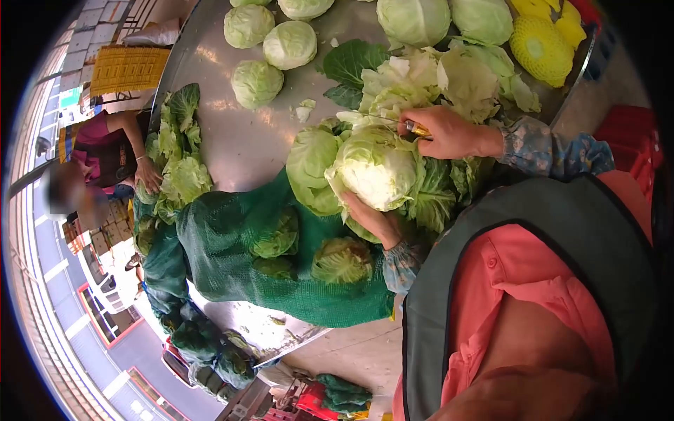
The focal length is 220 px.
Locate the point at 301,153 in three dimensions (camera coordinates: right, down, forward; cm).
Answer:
(-7.7, -12.6, 43.1)

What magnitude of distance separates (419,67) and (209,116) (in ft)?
2.305

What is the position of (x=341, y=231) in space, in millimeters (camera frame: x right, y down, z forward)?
(9, 46, 598)

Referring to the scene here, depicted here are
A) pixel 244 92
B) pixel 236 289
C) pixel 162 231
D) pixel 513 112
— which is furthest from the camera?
pixel 162 231

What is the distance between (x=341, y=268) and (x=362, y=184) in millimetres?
199

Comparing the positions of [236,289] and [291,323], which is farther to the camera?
[291,323]

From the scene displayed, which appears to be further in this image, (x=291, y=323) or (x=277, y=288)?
(x=291, y=323)

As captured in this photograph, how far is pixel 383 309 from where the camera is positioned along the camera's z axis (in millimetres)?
472

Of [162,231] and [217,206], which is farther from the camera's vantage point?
[162,231]

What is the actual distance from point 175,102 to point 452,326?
1083mm

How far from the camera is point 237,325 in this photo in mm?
1070

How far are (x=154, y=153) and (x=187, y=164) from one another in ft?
1.408

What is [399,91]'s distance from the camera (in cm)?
31.5

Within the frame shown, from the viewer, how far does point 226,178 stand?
0.688m

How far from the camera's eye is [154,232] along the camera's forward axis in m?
0.767

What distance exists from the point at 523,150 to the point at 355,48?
1.191 ft

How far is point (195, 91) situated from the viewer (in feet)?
1.957

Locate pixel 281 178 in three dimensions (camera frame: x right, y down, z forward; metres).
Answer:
(-0.131, -0.084, 0.482)

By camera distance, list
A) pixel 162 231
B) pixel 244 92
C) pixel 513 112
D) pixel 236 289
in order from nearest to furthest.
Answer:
pixel 513 112 → pixel 244 92 → pixel 236 289 → pixel 162 231

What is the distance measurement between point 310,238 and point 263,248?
0.547 ft

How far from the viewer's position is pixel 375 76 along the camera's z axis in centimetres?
34.4

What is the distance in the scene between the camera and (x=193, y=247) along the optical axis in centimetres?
47.8

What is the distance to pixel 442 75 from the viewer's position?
234mm
